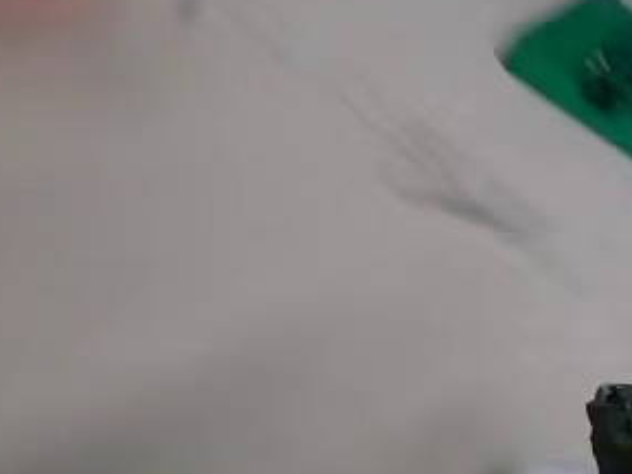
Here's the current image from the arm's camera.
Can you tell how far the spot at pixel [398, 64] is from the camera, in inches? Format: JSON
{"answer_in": 15.6}
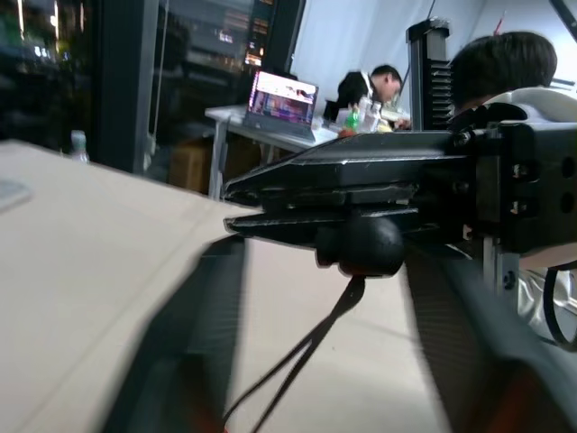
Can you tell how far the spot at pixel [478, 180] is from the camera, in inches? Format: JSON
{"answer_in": 4.4}
